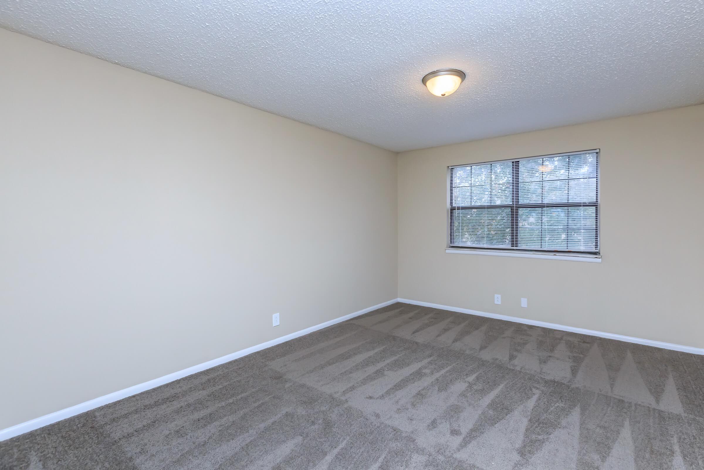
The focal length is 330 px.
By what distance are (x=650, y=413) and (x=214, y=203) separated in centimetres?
365

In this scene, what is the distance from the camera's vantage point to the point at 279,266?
11.6ft

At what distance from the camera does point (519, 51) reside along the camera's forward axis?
7.16ft

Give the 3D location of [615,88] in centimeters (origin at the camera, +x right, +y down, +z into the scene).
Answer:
(221, -123, 274)

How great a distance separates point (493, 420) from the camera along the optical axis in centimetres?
213

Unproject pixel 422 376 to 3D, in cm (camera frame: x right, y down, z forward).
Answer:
(60, 119, 277)

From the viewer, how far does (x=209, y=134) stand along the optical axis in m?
2.92

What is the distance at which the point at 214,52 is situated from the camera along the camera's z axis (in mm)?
2207

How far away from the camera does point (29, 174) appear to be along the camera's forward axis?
2.05m

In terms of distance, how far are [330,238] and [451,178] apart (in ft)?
6.66

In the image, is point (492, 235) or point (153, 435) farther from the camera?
point (492, 235)

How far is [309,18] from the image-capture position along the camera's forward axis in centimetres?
182

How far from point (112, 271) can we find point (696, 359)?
16.7 feet

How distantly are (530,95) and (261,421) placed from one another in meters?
3.38

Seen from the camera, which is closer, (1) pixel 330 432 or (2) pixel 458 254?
(1) pixel 330 432

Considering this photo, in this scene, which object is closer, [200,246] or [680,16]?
[680,16]

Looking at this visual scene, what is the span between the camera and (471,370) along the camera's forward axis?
9.40 feet

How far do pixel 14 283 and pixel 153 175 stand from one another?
109cm

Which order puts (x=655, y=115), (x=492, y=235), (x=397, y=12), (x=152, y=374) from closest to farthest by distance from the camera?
(x=397, y=12) → (x=152, y=374) → (x=655, y=115) → (x=492, y=235)

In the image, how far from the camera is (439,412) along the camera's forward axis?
2230 millimetres

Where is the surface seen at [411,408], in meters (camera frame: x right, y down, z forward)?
(0.41, 1.21, 2.28)

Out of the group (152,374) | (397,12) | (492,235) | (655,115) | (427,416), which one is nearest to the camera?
(397,12)

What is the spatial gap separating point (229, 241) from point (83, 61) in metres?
1.66
